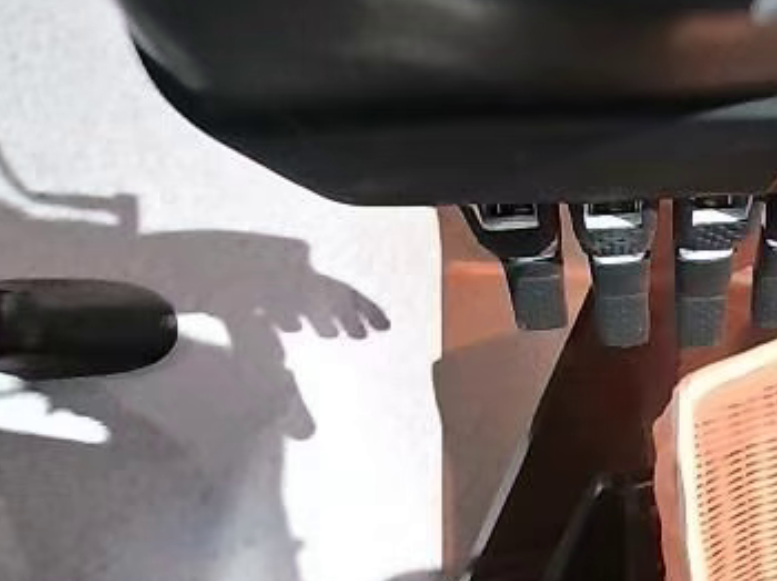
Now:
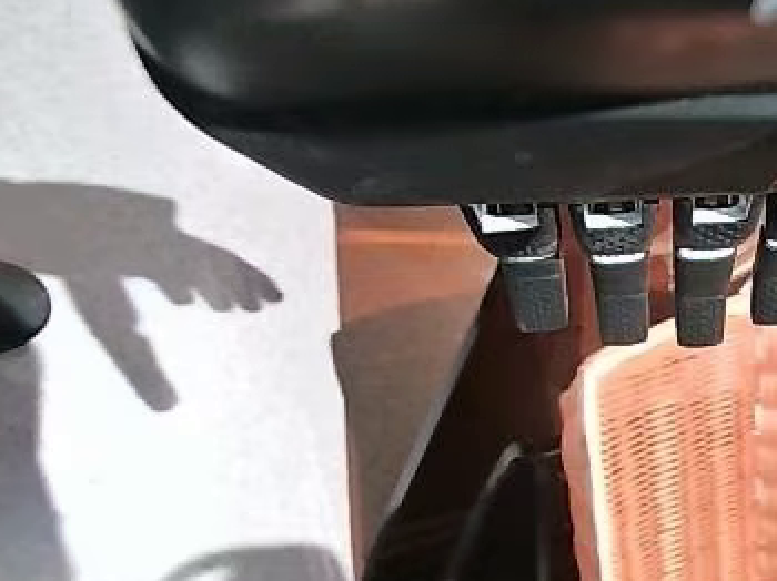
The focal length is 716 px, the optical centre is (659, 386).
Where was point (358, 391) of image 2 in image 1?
[456, 419]
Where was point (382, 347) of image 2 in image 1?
[481, 376]
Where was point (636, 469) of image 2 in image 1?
[734, 507]
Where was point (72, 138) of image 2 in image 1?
[206, 168]
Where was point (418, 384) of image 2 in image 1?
[517, 415]
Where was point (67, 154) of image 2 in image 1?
[201, 183]
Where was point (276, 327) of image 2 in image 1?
[382, 354]
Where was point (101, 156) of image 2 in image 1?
[231, 185]
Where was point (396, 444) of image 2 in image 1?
[493, 475]
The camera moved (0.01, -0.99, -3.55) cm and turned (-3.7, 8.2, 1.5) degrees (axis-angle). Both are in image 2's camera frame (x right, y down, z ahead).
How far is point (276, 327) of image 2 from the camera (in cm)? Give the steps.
Same point in image 1: (382, 354)
Lens distortion: small
With the camera's turn undone = (382, 354) rotated by (3.7, -8.2, -1.5) degrees = (253, 313)
Disparity in x = 253 - 276 = -23 px
Pixels from centre = 253 - 659 = -406 px
Depth = (focal length · move right - pixels from centre · move ahead) / disparity = (716 · 0.01 - (-406) · (-3.55)) / (-23) = (7.16 - 1441.3) / (-23) = -1434.14 / (-23) = 62.4 cm
